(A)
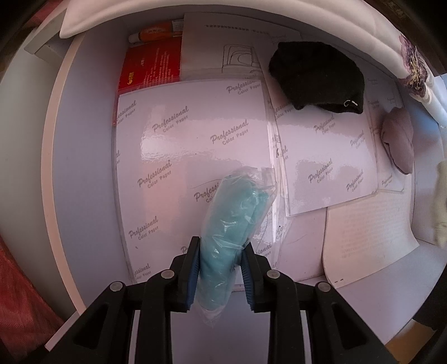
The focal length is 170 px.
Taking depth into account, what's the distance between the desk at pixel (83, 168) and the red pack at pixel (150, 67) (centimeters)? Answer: 13.9
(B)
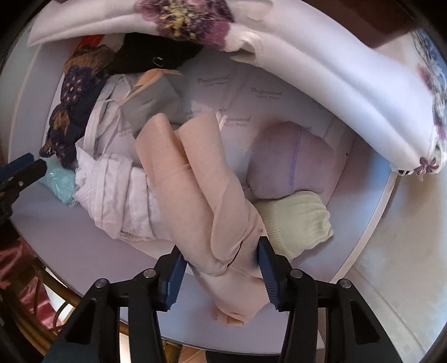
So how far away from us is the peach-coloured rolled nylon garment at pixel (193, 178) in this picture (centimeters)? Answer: 9.8
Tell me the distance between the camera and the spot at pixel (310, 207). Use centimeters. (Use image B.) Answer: 17.7
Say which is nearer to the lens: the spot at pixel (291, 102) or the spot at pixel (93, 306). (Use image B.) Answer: spot at pixel (93, 306)
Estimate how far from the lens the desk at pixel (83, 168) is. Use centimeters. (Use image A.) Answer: 12.0
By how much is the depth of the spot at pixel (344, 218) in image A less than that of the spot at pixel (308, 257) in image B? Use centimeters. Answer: 4.8
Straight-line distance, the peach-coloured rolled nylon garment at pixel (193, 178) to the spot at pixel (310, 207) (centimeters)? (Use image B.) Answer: 14.4
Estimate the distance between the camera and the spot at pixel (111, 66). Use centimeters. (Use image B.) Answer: 13.7
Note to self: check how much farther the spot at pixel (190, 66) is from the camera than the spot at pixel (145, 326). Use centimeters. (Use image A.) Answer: 11.7
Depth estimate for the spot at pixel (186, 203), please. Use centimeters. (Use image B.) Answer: 9.7
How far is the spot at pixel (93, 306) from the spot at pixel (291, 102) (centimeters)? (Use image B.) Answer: 26.2
